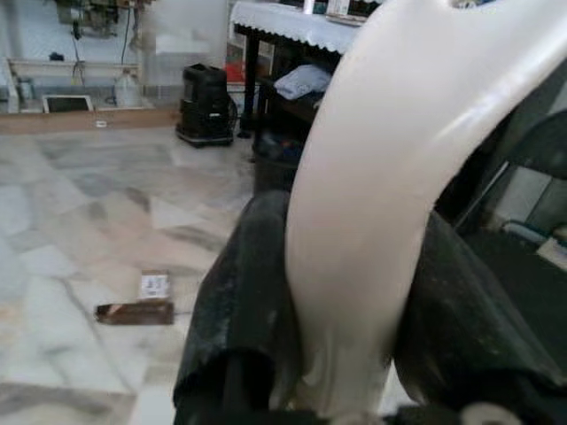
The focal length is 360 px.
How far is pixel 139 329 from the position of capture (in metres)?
0.937

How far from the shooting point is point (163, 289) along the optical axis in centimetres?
100.7

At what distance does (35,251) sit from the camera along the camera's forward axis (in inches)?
43.88

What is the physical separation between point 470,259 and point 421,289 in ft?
0.040

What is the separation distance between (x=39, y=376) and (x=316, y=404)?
0.997m

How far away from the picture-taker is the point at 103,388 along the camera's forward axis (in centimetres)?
81.2

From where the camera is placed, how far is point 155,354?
886mm

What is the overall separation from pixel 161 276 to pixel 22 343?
35.3 cm

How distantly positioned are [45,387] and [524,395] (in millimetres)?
1008

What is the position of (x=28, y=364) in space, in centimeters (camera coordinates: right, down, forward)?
(-58.9, 36.4, 83.2)

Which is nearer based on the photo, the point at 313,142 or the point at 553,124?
the point at 313,142

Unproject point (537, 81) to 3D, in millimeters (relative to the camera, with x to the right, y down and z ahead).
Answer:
(43, -21, 60)

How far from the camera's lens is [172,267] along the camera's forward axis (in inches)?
44.98

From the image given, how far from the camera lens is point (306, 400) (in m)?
0.068

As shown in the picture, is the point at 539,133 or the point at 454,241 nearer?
the point at 454,241

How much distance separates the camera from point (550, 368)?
0.058 metres

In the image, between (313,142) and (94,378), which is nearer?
(313,142)

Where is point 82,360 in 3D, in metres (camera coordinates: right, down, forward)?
(-0.476, 0.365, 0.852)

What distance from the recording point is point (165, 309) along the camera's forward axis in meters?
0.950

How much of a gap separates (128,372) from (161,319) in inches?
5.84

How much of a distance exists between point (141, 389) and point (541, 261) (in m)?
0.992
